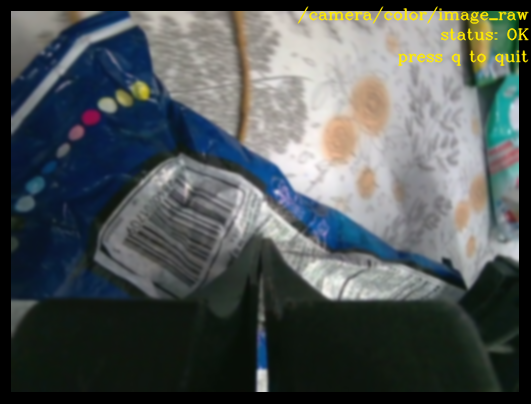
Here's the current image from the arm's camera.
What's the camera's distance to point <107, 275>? The camera is 0.108m from point <107, 275>.
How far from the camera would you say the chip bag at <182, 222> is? I'd estimate 0.119m.
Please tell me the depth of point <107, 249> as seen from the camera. Close to 0.108m.
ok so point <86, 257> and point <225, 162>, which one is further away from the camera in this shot That would be point <225, 162>.
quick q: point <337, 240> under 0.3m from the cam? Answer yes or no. yes
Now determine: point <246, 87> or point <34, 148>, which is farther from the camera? Point <246, 87> is further away.
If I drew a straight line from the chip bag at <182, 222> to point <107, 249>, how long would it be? Around 0.027m, point to point.
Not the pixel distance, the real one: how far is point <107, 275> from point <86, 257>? approx 0.010m
